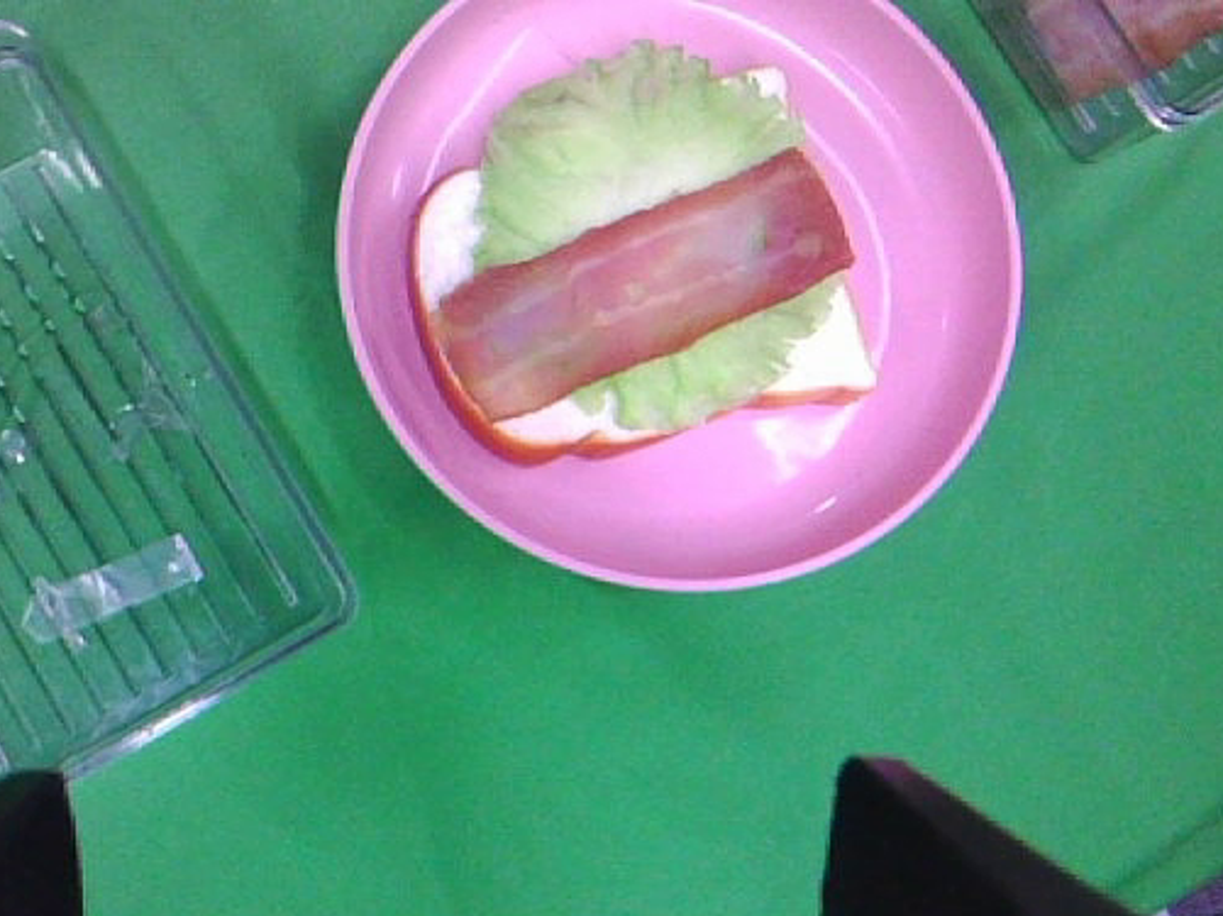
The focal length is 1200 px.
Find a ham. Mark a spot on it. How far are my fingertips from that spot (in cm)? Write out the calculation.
Where the fingertips would meet: pixel (448, 849), depth ≈ 12.1 cm
Ham: pixel (618, 299), depth ≈ 36.3 cm
Forward = object depth - fingertip depth = 36.3 - 12.1 = 24.2 cm
Right of the fingertips ≈ 5.1 cm
Down from the fingertips ≈ -10.2 cm
Distance = sqrt(forward^2 + right^2 + down^2) = sqrt(24.2^2 + 5.1^2 + (-10.2)^2) = 26.8 cm
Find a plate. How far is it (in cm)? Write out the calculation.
Position in the image: (755, 499)
Opposite edges: (340, 295), (1019, 295)
Size in pixels = 1019 - 340 = 679 px
Real size ≈ 20.9 cm
Depth = focal length * real size / size in pixels = 1200 * 20.9 / 679 = 36.9 cm
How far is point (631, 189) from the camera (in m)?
0.37
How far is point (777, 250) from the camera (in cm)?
36.7
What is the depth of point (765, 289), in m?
0.37
